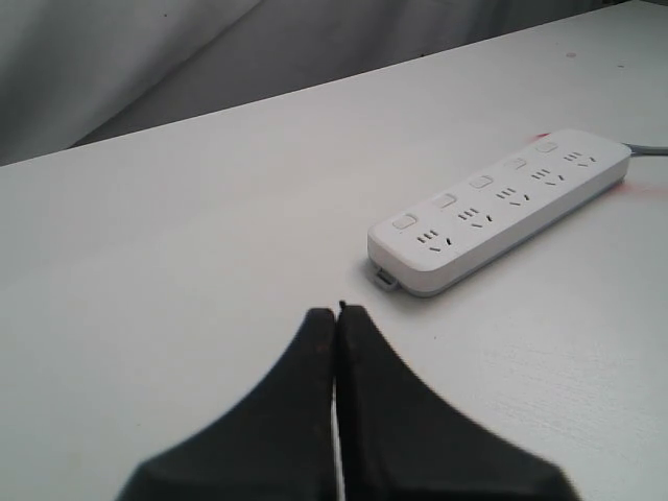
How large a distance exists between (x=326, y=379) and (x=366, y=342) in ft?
0.05

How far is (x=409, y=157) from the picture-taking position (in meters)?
0.52

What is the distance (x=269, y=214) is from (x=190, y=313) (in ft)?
0.40

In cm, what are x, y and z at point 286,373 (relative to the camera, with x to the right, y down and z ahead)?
(-0.8, 2.4, 8.5)

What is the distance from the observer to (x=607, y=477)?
25.5 centimetres

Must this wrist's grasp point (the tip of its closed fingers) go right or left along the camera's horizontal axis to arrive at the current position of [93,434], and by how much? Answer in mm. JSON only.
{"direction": "left", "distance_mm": 137}

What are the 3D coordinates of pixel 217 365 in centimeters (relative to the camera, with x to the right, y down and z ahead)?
(-7.3, 8.8, 32.7)

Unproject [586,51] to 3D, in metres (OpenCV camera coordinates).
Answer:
(0.340, -0.235, 0.695)

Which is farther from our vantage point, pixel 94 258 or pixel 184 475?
pixel 94 258

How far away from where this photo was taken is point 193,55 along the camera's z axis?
0.81 m

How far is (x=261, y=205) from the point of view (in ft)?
1.53

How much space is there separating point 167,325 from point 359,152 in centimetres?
26.6

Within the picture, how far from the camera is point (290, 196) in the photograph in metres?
0.47

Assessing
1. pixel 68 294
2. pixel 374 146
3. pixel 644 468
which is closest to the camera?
pixel 644 468

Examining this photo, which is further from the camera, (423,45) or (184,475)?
(423,45)

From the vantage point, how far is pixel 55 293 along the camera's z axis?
0.39 metres

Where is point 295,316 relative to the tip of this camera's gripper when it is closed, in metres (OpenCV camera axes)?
(-0.027, 0.030, 0.235)

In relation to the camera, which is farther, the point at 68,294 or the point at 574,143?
the point at 574,143

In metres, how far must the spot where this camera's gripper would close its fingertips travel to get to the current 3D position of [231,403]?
0.21

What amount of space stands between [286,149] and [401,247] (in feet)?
0.78

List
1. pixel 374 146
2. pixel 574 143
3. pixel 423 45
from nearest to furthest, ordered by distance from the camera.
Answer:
pixel 574 143 → pixel 374 146 → pixel 423 45

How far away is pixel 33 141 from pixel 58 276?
45.8 centimetres

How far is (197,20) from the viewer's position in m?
0.78

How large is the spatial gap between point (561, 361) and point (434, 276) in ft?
0.29

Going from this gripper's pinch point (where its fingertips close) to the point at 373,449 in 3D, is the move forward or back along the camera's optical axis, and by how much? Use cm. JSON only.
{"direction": "back", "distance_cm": 5.8}

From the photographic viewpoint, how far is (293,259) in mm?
403

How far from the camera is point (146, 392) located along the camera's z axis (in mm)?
315
